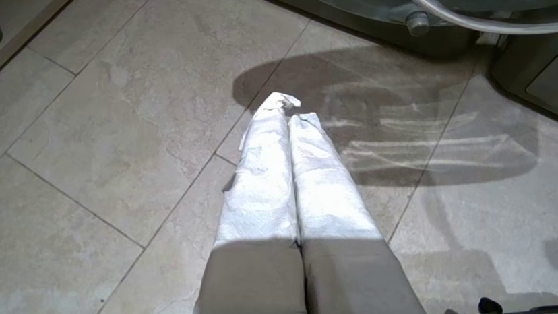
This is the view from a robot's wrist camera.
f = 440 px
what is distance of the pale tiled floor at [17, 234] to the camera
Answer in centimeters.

71.9 centimeters.

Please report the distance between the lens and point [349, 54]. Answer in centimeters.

88.1 centimeters.

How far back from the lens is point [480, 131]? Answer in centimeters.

81.2 centimeters.

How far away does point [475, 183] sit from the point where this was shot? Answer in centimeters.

77.2 centimeters.

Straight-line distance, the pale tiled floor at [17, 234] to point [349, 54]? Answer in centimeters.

68.8 centimeters.

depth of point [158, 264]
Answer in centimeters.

70.4 centimeters.

